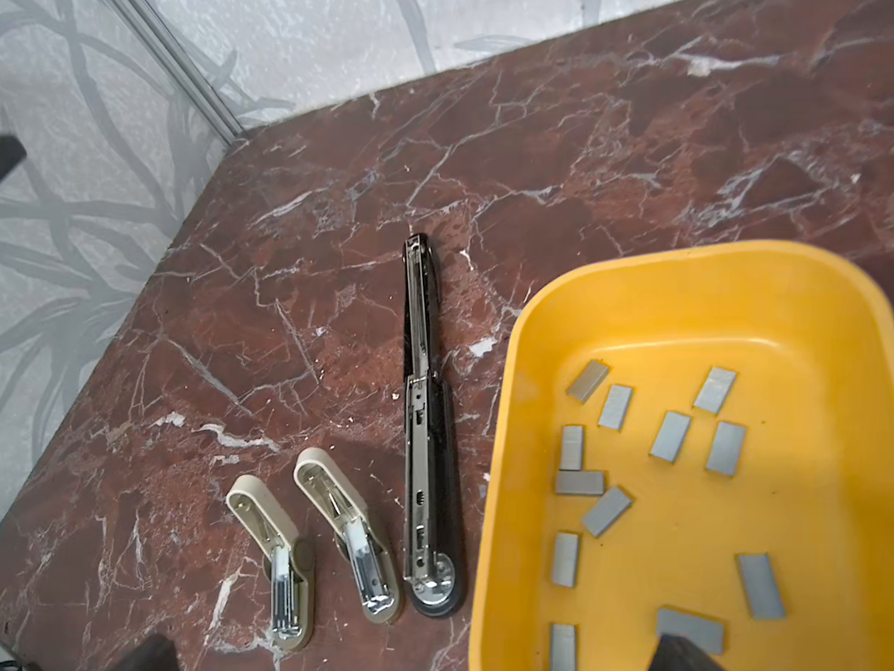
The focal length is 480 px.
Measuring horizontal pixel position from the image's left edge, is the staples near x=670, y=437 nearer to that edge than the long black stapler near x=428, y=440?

no

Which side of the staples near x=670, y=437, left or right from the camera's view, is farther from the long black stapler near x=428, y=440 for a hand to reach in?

right

